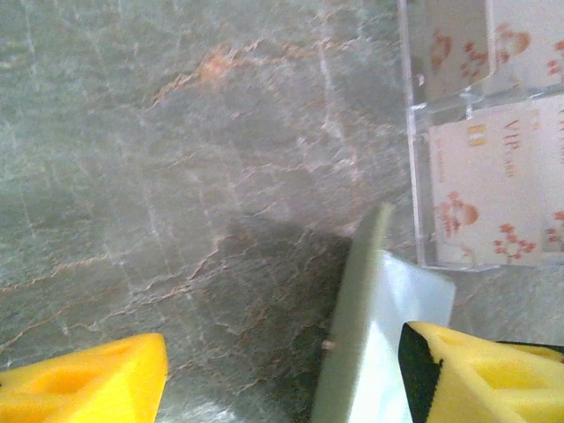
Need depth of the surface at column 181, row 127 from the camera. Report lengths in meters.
Its depth is about 0.137 m.
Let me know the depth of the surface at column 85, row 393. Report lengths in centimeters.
6.0 cm or so.
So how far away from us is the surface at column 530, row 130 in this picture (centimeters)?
I'd say 18.7 cm.
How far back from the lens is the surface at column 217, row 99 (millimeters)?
Estimated at 146 mm.
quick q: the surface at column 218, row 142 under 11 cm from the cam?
No.
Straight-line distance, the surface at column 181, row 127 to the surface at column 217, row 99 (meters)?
Approximately 0.021 m.
